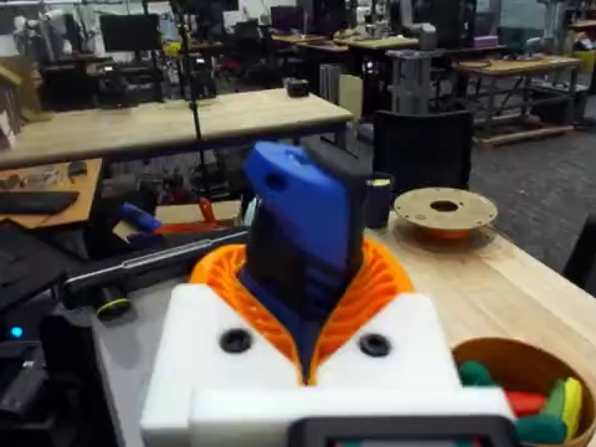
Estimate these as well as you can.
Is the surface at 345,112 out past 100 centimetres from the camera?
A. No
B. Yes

B

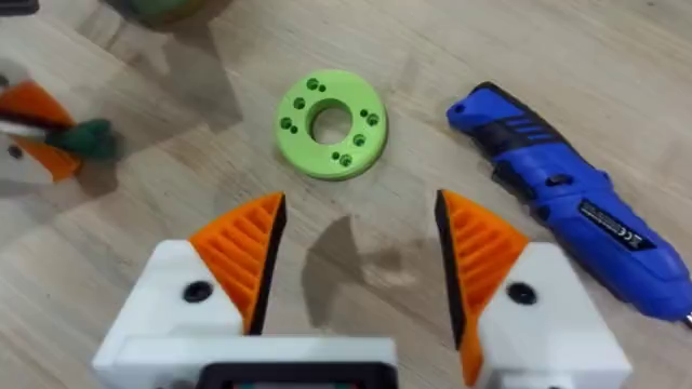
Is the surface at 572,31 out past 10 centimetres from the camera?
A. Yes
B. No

A

